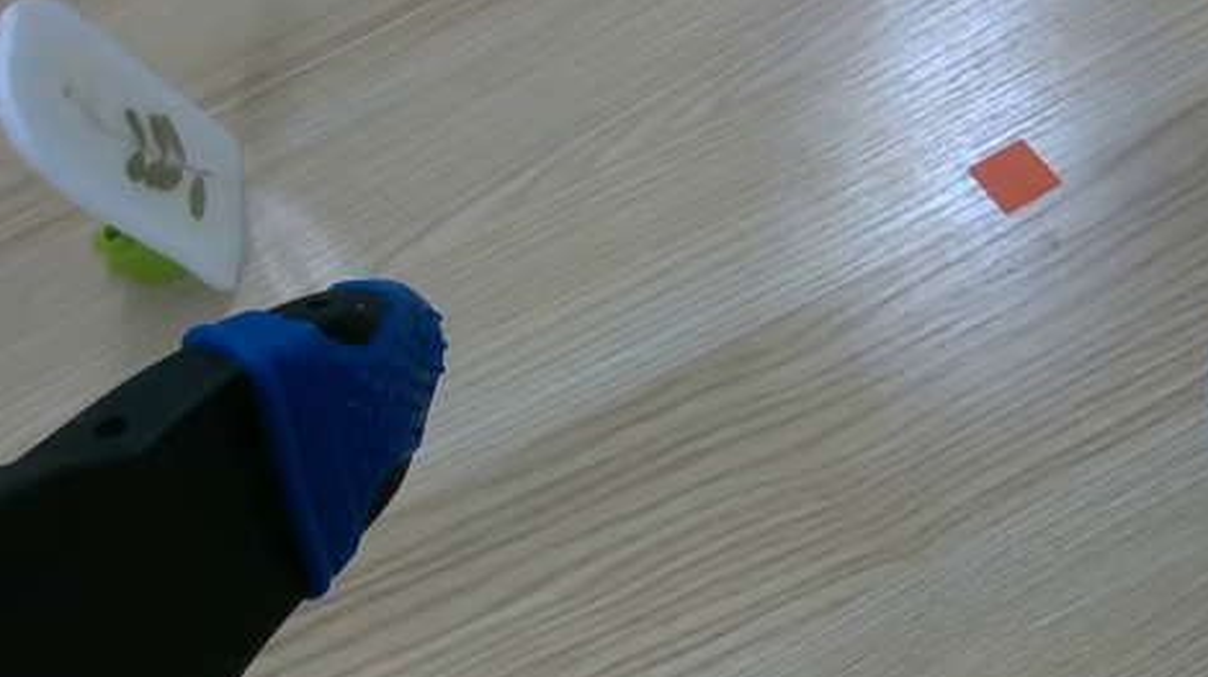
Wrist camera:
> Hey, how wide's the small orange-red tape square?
My estimate is 1.9cm.
